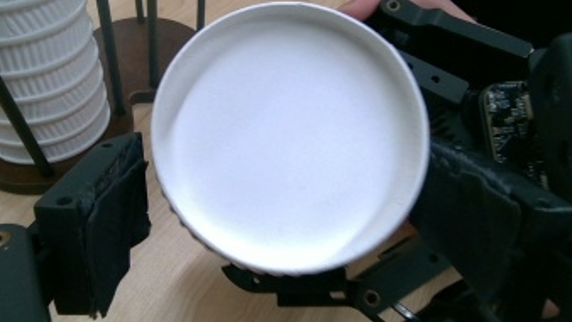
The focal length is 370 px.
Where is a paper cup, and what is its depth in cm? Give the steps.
Location: (290, 129)
Edge pixels: (151, 138), (427, 138)
Apparent size = 427 - 151 = 276 px
True size ≈ 5.9 cm
Distance = focal length · true size / apparent size = 370 · 5.9 / 276 = 7.9 cm
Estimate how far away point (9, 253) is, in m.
0.065
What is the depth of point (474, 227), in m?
0.070
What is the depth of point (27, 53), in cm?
17.1
